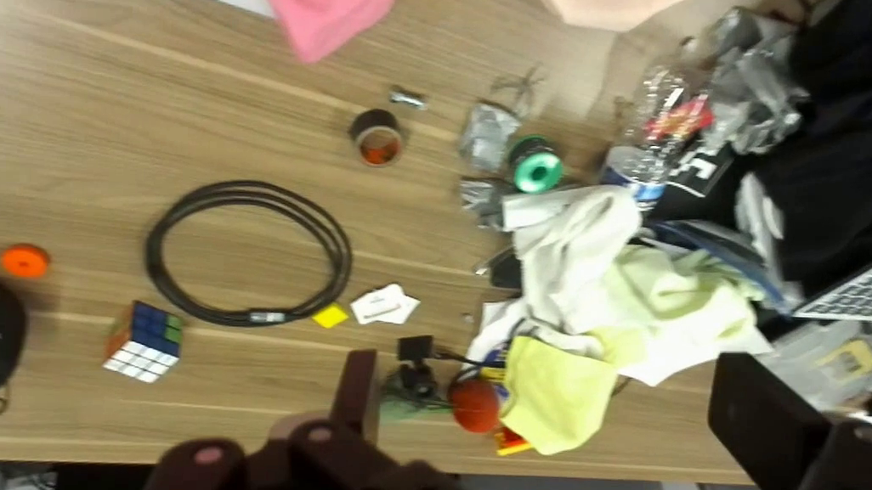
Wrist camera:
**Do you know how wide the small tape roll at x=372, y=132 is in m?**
I'd put it at 0.043 metres.

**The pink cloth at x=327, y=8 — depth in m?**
0.381 metres from the camera.

